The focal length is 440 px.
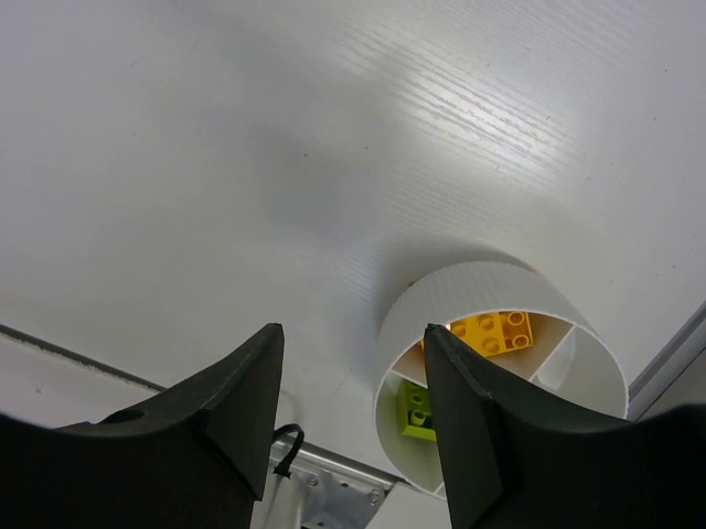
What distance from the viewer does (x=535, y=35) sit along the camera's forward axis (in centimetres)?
26.0

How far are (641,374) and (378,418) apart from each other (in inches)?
9.54

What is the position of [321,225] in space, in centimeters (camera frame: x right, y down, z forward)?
(-2.8, -3.2, 31.3)

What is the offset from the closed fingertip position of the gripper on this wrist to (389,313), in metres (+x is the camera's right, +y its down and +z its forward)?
(0.023, 0.009, 0.156)

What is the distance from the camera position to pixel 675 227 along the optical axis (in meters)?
0.301

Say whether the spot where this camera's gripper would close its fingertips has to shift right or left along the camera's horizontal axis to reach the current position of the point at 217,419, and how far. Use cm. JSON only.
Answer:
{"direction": "left", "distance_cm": 2.3}

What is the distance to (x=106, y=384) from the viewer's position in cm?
37.2

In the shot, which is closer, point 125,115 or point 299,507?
point 125,115

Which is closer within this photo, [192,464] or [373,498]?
[192,464]

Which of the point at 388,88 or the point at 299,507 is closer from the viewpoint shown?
the point at 388,88

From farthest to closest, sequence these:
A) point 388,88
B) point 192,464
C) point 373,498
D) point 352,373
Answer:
point 373,498
point 352,373
point 388,88
point 192,464

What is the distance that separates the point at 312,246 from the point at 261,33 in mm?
142

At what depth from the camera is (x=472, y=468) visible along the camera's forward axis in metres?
0.088

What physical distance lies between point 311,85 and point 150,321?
0.738 ft

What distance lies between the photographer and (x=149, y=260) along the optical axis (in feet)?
1.082

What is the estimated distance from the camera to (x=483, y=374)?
9.7cm

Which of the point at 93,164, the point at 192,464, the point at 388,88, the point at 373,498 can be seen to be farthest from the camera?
the point at 373,498

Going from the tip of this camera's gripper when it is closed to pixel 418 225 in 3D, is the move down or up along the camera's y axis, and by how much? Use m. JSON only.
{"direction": "up", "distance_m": 0.053}

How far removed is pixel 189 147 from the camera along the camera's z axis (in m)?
0.295

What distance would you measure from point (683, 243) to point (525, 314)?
15.4cm

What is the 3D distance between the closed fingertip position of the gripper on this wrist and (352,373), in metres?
0.223

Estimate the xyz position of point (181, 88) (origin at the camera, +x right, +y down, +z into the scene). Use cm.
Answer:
(-11.7, -11.8, 28.1)

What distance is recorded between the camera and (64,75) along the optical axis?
0.280 meters

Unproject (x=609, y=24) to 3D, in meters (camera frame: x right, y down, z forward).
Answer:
(0.148, -0.146, 0.256)

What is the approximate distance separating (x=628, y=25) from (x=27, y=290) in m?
0.466

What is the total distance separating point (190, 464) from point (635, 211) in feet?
1.070

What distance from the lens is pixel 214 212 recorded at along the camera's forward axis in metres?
0.313
